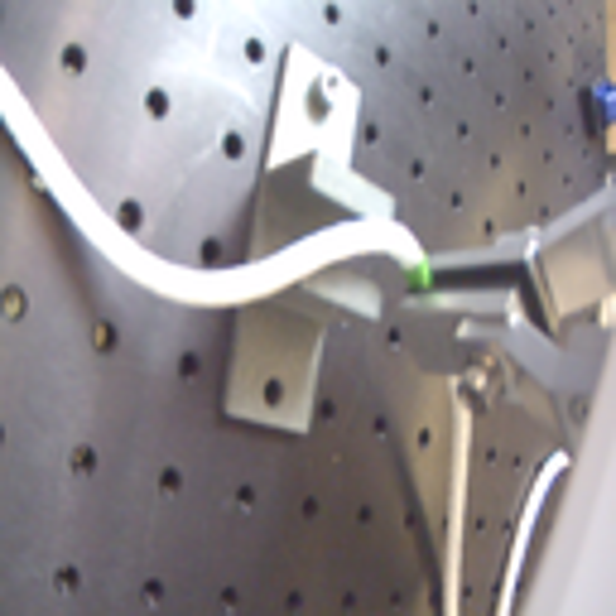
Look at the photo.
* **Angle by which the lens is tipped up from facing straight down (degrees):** 36
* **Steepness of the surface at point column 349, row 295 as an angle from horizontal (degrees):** 5
